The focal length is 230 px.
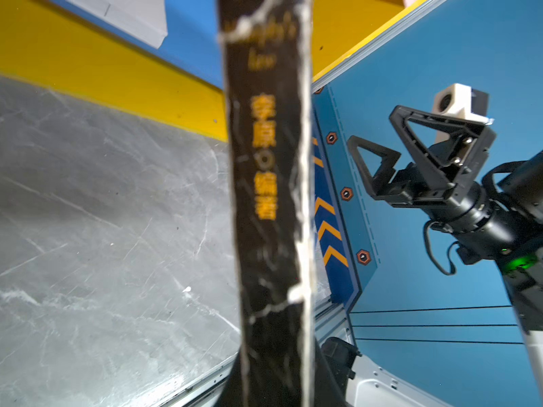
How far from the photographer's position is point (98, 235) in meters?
0.310

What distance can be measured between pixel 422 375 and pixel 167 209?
740mm

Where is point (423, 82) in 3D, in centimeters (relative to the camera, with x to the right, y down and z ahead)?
(43.3, -32.2, 62.7)

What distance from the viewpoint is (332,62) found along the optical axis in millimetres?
367

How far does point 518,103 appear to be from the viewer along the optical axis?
0.503m

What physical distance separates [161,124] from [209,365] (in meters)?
0.394

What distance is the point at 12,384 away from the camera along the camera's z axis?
0.230 metres

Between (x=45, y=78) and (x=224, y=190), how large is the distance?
11.74 inches

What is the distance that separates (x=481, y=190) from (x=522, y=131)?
454mm

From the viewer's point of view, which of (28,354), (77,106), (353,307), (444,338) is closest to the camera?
(28,354)

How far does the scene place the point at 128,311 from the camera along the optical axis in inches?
12.34

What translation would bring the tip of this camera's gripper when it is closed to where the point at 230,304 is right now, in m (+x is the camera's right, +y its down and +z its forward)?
(-0.078, 0.127, 0.337)

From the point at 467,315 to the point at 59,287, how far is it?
788 mm

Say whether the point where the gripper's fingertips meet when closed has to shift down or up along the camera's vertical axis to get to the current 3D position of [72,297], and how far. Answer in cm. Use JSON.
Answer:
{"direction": "down", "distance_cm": 5.3}

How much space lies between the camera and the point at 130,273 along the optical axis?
0.327m

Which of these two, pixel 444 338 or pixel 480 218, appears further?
pixel 444 338

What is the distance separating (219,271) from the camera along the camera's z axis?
432 mm

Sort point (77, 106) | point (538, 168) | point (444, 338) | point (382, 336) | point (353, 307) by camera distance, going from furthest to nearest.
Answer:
point (353, 307) → point (382, 336) → point (444, 338) → point (77, 106) → point (538, 168)

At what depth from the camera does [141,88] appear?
15.83 inches

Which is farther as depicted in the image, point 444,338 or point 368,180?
point 444,338

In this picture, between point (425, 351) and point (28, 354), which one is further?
point (425, 351)

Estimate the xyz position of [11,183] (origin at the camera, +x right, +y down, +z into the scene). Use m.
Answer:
(-0.290, -0.021, 0.264)

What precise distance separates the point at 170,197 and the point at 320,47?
0.351 metres

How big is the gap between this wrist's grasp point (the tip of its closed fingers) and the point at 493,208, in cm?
28.1

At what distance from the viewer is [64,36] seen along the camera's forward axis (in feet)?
1.095

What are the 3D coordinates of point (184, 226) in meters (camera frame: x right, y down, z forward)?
(-0.152, 0.037, 0.405)

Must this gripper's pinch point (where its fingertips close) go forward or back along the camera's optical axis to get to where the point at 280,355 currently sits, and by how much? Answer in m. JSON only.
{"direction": "back", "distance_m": 0.043}
